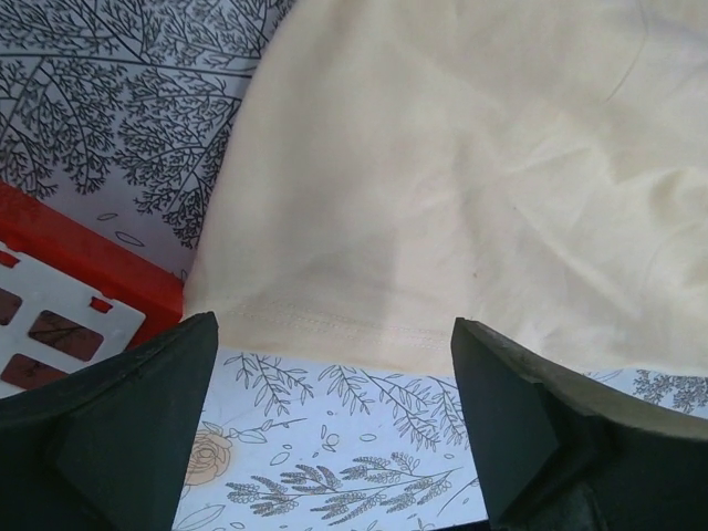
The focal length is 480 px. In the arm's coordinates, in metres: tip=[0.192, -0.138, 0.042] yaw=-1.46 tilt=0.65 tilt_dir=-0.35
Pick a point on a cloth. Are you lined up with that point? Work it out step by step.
Cloth: pixel (513, 165)
Spot straight below the gripper: (304, 294)
Offset right in the picture: about 0.087 m
Offset up in the picture: about 0.047 m
Picture right, in the arm's axes = (cos(yaw), sin(yaw)) = (cos(-1.46), sin(-1.46)) = (0.111, -0.994)
Picture up, in the arm's axes = (-sin(yaw), cos(yaw)) = (0.994, 0.111)
Move = offset right * picture right + offset up * picture up = 0.087 * (0.111, -0.994) + 0.047 * (0.994, 0.111) = (0.056, -0.081) m
New position = tip + move = (0.192, -0.138) + (0.056, -0.081) = (0.248, -0.219) m
Distance to move = sqrt(0.056^2 + (-0.081)^2) = 0.098 m
Lined up (within 0.02 m)? 0.098 >= 0.02, so no
